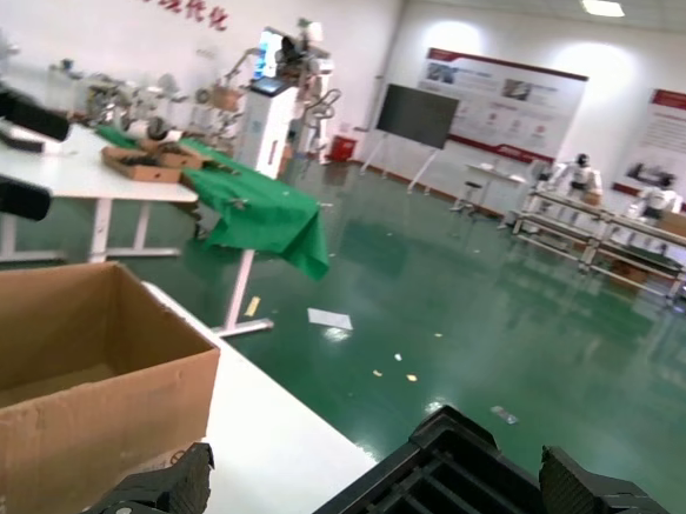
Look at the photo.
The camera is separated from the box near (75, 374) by 63 cm.
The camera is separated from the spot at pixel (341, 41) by 765 cm.
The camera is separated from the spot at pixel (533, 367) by 286 cm.
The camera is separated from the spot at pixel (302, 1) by 721 cm.
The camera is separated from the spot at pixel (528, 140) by 655 cm.
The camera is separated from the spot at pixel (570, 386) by 276 cm.
